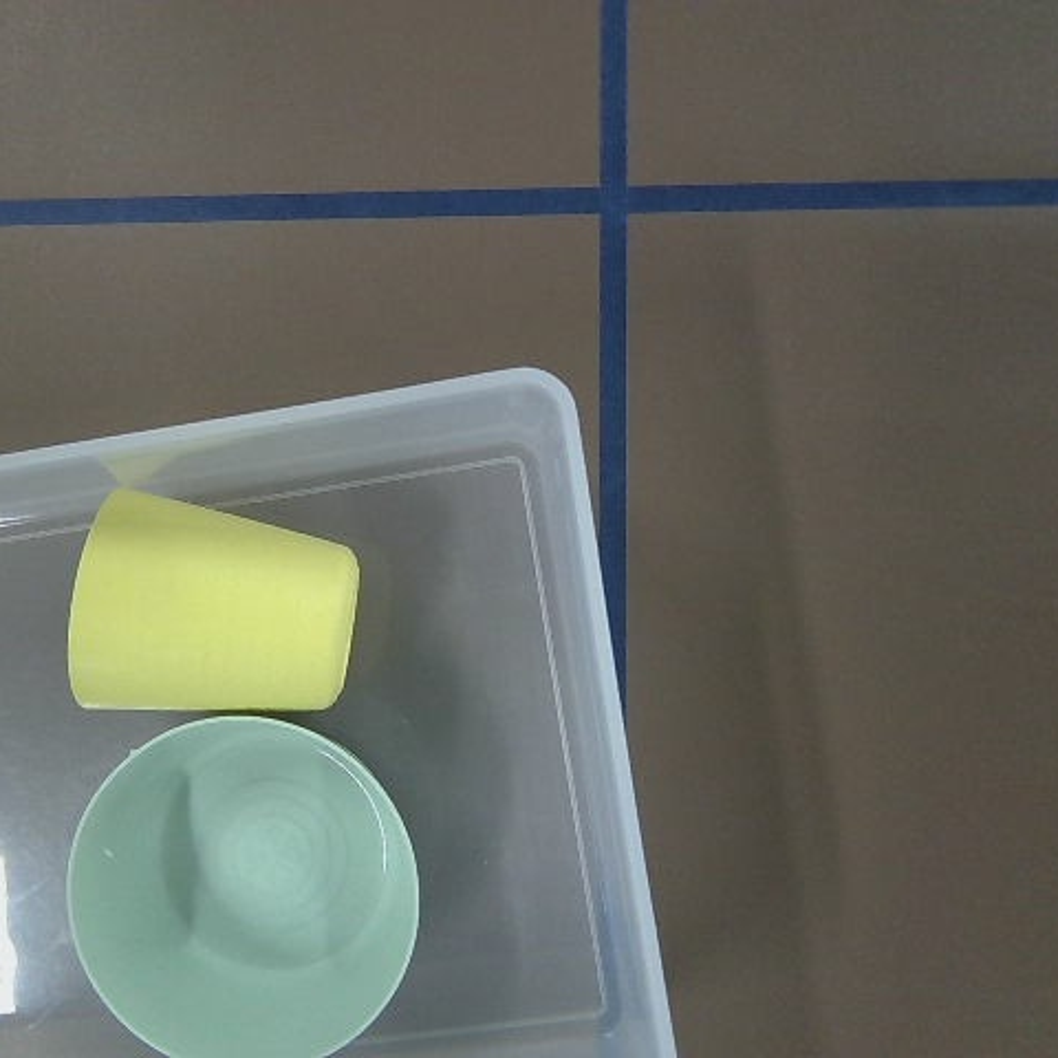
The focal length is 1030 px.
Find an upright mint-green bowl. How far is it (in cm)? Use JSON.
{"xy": [243, 891], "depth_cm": 38.5}
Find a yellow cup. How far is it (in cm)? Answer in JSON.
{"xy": [210, 627], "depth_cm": 33.2}
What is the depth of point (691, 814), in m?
0.378
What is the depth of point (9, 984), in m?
0.395
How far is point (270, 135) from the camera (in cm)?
38.7
